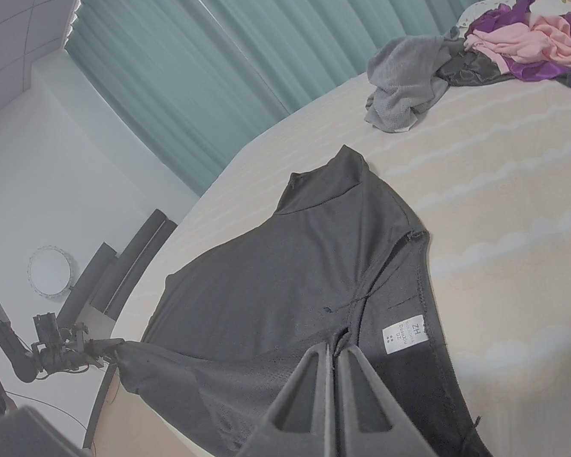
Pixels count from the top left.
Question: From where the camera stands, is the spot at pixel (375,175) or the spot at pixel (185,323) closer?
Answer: The spot at pixel (375,175) is closer to the camera.

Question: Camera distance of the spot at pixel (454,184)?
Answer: About 18.0 cm from the camera.

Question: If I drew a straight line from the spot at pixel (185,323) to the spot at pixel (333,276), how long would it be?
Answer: Approximately 28.6 cm.

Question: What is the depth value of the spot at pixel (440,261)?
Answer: It's about 14.5 cm away.

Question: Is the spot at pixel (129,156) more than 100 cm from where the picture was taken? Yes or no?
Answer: Yes.

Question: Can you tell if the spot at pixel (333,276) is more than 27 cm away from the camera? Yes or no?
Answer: No.

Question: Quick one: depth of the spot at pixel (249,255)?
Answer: The spot at pixel (249,255) sits about 34.9 cm away.

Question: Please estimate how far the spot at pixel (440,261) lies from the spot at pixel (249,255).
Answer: roughly 27.0 cm

